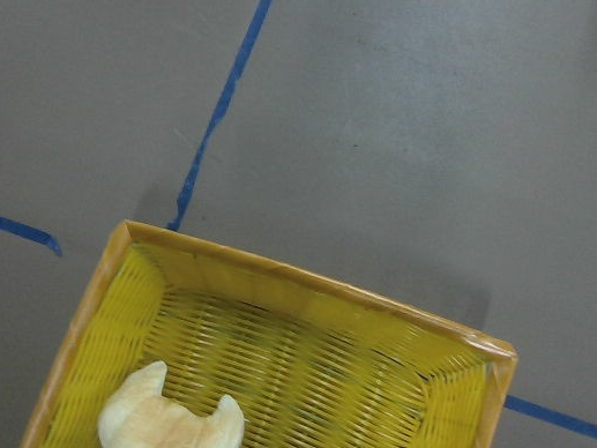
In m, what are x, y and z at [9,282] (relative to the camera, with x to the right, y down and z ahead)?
(-0.229, 0.046, 0.433)

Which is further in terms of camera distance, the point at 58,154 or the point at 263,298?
the point at 58,154

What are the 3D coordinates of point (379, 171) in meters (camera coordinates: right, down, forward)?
(0.067, -0.044, 0.443)

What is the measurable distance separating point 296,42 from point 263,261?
20.7cm

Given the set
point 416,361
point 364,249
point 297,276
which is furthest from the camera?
point 364,249

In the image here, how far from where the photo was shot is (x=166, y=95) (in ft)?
1.49

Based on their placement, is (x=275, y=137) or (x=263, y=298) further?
(x=275, y=137)

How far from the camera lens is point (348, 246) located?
43.4 centimetres

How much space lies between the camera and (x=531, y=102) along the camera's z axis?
1.472ft

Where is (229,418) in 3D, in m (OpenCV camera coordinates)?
(-0.049, 0.138, 0.383)

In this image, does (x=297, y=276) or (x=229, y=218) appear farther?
(x=229, y=218)

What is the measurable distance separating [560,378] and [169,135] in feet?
1.22

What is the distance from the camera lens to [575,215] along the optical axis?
0.43 m

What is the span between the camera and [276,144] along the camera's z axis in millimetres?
447

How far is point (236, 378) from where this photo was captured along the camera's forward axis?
410mm

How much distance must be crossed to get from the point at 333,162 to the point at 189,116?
12.6cm

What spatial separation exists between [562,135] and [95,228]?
1.300ft

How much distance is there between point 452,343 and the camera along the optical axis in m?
0.36

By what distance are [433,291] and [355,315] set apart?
3.38 inches

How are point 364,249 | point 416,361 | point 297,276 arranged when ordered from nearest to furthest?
point 297,276, point 416,361, point 364,249

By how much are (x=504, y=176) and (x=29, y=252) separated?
392 mm

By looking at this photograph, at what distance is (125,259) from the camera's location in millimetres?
373

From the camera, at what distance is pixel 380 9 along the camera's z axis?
0.46 metres
